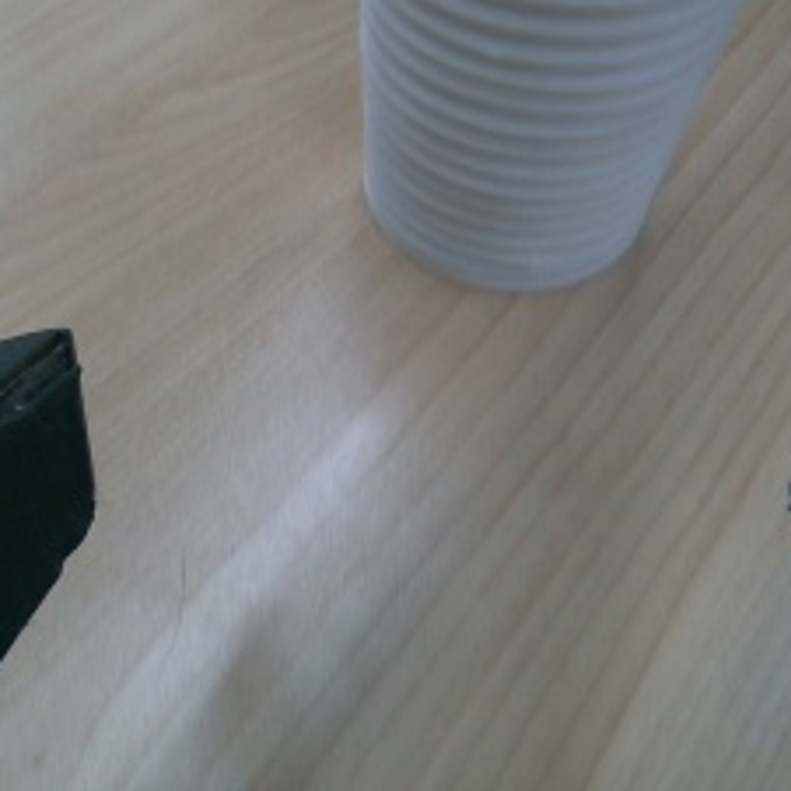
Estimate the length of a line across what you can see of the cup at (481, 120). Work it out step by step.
Real size: about 6.7 cm
Opposite edges: (365, 120), (687, 120)
Size in pixels = 687 - 365 = 322 px
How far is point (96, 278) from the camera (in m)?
0.182
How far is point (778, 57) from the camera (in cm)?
22.4
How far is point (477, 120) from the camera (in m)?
0.139
